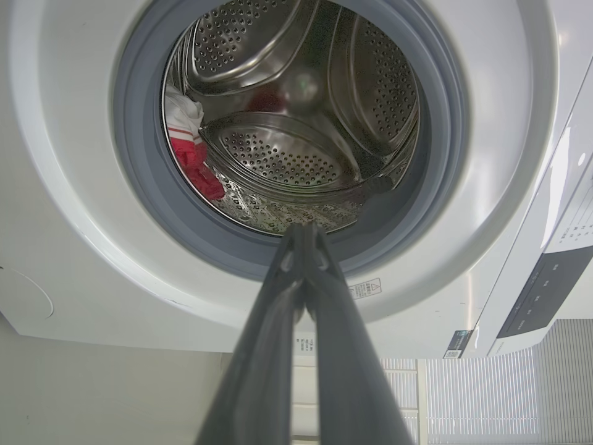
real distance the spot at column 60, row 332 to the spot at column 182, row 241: 293 mm.
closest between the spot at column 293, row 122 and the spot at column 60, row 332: The spot at column 60, row 332.
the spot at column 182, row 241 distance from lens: 378 mm.
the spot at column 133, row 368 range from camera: 857 mm.
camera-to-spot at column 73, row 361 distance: 652 mm.
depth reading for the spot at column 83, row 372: 678 mm.
